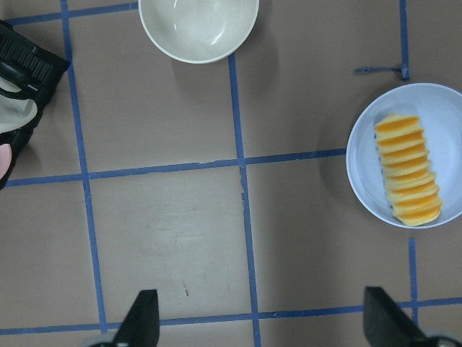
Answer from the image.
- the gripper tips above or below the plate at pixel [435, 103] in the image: Below.
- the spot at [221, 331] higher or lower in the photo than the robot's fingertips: Lower.
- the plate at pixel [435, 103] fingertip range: 44 centimetres.
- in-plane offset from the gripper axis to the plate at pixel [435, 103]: It's 27 centimetres to the right and 12 centimetres up.
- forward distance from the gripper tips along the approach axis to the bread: 29 centimetres.
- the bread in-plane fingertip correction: Right: 22 centimetres, then up: 1 centimetre.
